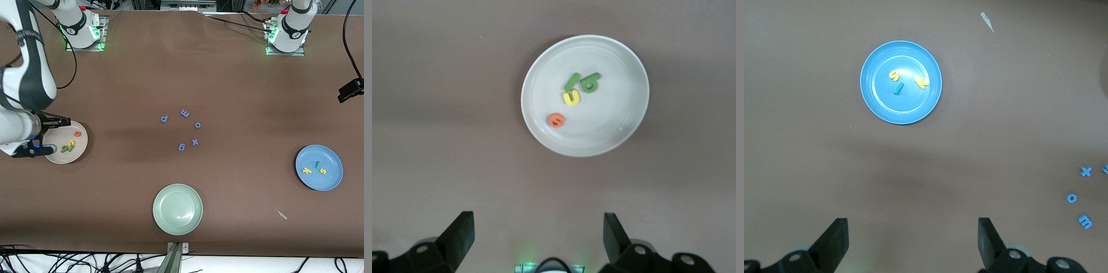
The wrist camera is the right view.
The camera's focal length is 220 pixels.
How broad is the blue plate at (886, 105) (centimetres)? roughly 19.8 centimetres
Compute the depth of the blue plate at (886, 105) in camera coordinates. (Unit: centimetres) roughly 55.5 centimetres
